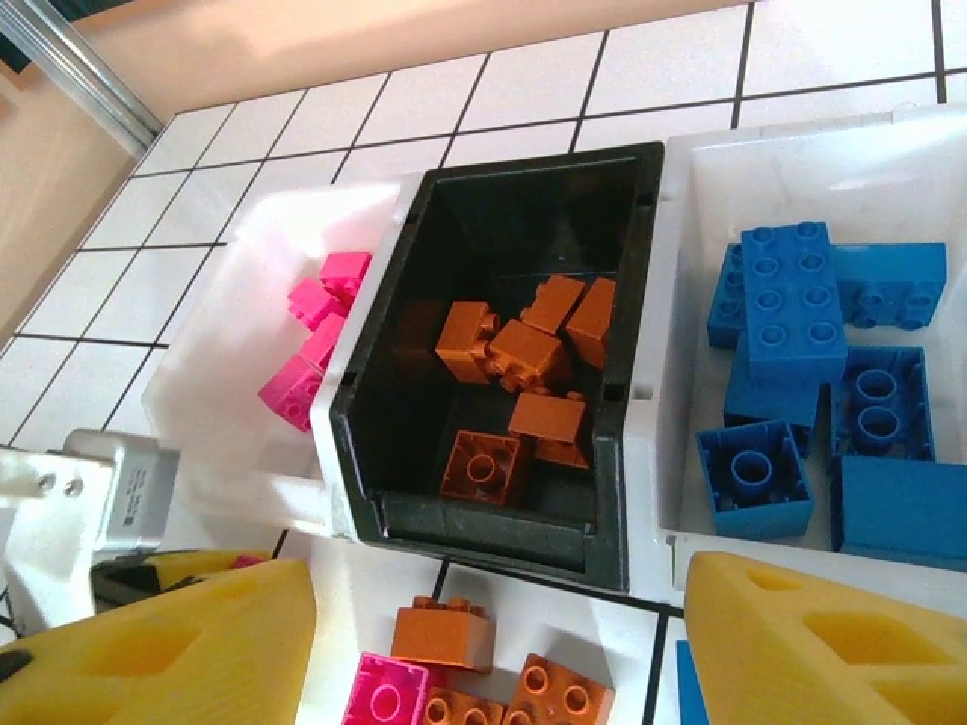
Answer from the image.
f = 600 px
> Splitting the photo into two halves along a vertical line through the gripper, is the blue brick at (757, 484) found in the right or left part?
right
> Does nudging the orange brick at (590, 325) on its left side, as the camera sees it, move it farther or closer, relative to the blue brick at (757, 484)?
closer
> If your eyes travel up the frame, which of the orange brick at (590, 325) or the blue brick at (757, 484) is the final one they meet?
the orange brick
